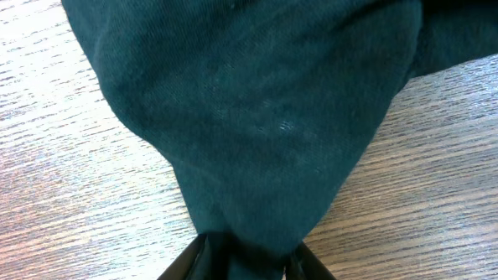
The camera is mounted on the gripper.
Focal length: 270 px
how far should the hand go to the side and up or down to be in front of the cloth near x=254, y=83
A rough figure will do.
right by 2 mm; up by 56 mm
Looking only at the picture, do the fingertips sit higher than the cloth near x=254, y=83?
no
